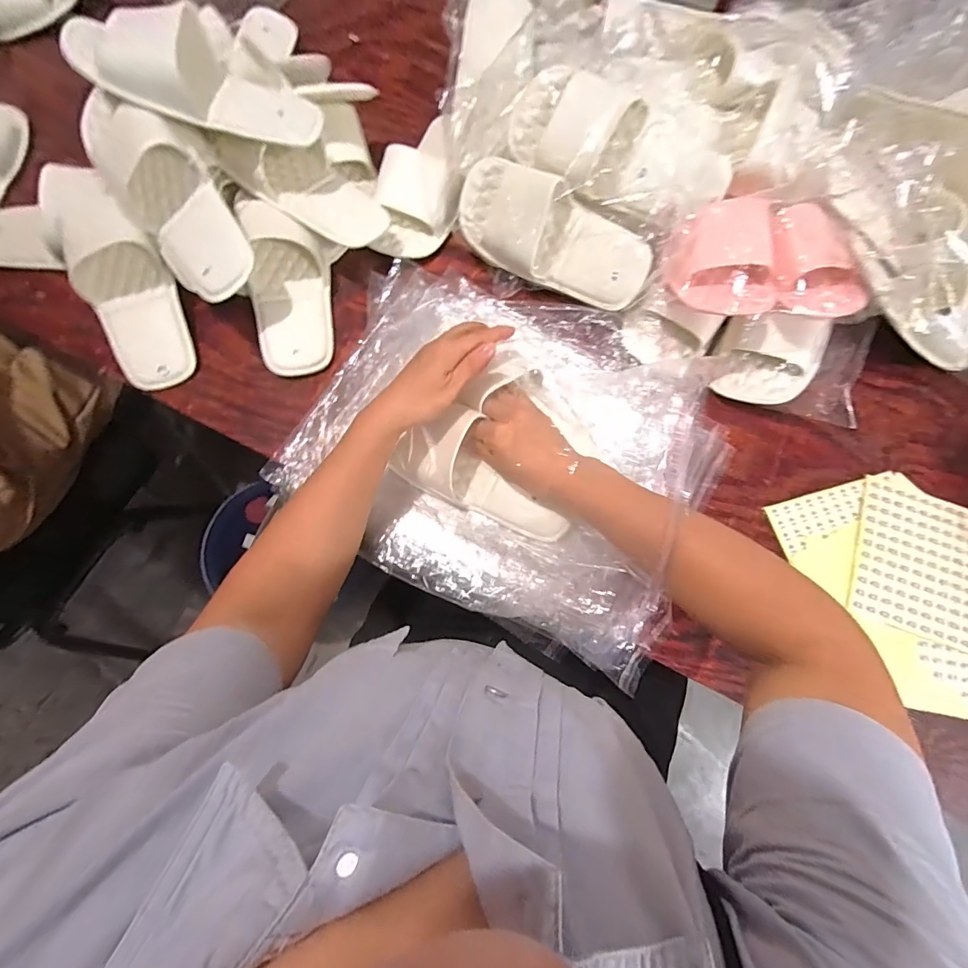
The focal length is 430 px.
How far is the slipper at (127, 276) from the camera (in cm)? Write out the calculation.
Edge pixels: (51, 164), (181, 384)
Actual span parallel to the image plane ≈ 30.1 cm
Span in the image = √((181 - 51)² + (384 - 164)²) = 256 px
Distance from the camera = focal length · actual span / span in the image = 430 · 30.1 / 256 = 50.6 cm
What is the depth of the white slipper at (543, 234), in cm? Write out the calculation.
Edge pixels: (460, 192), (648, 274)
Actual span parallel to the image plane ≈ 23.8 cm
Span in the image = √((648 - 460)² + (274 - 192)²) = 205 px
Distance from the camera = focal length · actual span / span in the image = 430 · 23.8 / 205 = 49.9 cm
